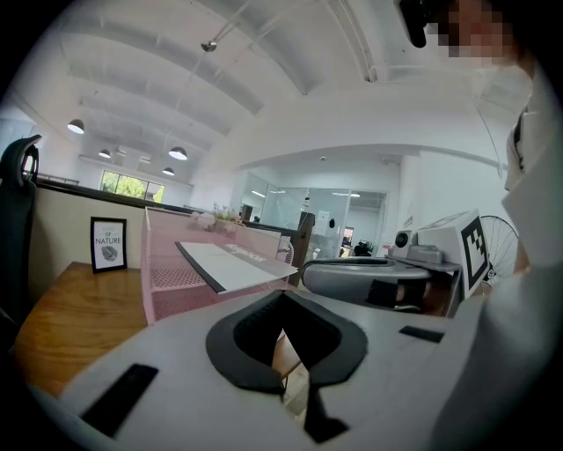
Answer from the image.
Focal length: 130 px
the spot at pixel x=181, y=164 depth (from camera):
14.6 feet
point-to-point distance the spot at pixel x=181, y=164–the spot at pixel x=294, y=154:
17.2 feet
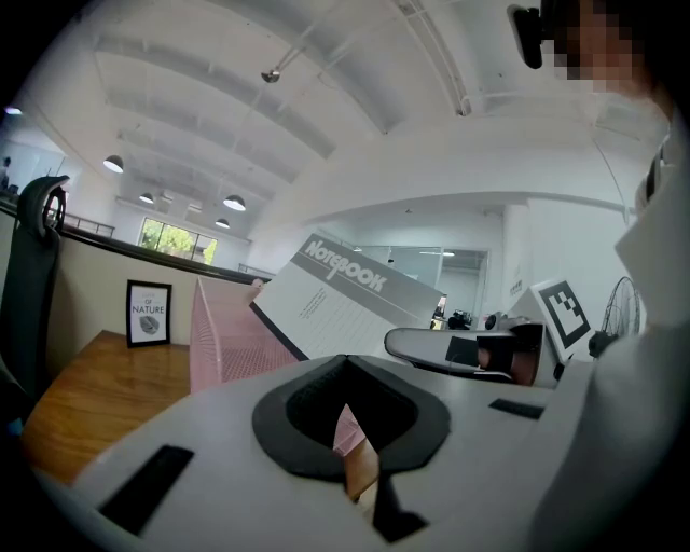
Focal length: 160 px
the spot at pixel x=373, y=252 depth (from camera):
13.4 feet
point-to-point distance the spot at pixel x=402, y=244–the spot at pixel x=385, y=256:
1.7 feet
